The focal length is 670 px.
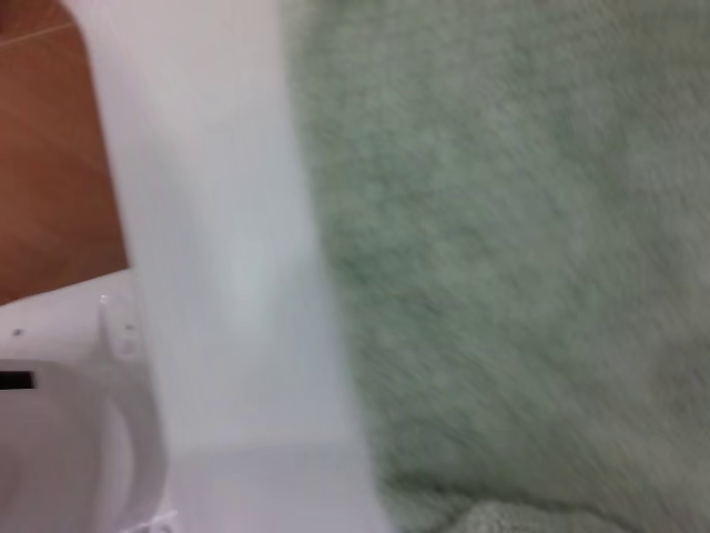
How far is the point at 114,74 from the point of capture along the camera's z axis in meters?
0.28

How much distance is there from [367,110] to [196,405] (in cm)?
13.2

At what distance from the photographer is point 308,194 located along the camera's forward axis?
0.26 m

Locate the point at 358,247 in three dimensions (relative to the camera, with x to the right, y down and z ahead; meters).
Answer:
(-0.001, -0.008, 0.258)

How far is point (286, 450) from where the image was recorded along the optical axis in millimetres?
252

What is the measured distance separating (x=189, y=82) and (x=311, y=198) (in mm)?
72

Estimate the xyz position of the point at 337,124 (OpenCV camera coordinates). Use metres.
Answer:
(-0.010, -0.057, 0.266)

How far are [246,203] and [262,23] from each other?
7.5 centimetres

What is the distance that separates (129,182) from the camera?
0.900ft

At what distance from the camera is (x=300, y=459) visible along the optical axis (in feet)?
0.82

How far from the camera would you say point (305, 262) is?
261mm

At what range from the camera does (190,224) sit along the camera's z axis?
269 millimetres

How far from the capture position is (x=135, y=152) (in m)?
0.28

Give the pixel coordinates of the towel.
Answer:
[521,255]

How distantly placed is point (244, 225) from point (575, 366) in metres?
0.14
